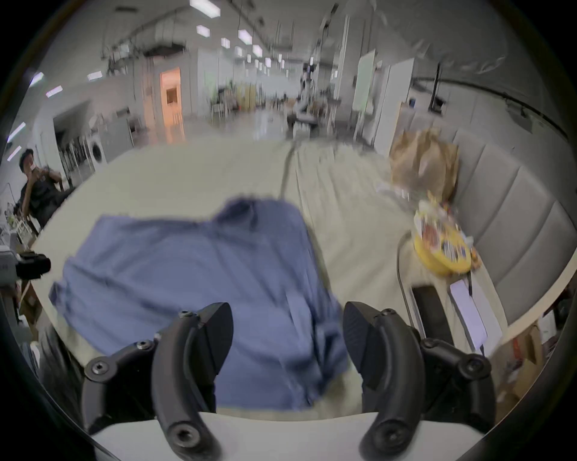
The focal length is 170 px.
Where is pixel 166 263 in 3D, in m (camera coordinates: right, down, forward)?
(-0.230, 0.061, 0.266)

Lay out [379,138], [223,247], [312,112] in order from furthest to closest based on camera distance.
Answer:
[312,112]
[379,138]
[223,247]

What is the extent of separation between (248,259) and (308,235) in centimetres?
12.0

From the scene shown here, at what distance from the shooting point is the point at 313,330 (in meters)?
0.199

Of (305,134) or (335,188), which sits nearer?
(335,188)

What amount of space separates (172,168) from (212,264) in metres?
0.547

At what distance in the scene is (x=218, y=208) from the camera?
392mm

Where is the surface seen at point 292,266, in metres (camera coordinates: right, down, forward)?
(0.007, 0.060, 0.284)

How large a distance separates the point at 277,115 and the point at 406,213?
594.6 cm

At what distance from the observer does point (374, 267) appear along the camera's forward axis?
0.302m

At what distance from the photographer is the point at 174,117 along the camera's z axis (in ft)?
15.686

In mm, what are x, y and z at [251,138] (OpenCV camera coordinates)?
(-215, -534, 880)

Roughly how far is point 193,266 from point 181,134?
16.252 ft

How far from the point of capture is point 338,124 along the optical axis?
434.7 centimetres

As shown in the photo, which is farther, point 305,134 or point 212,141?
point 305,134

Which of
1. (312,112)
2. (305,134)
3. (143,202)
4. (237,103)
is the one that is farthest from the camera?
(237,103)

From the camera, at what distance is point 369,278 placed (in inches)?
11.21

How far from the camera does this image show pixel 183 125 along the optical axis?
434.4 centimetres

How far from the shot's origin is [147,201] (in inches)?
15.58

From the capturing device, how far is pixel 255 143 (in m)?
0.806

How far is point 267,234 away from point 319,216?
0.143 m

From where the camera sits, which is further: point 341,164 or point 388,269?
point 341,164

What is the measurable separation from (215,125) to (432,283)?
5292 millimetres
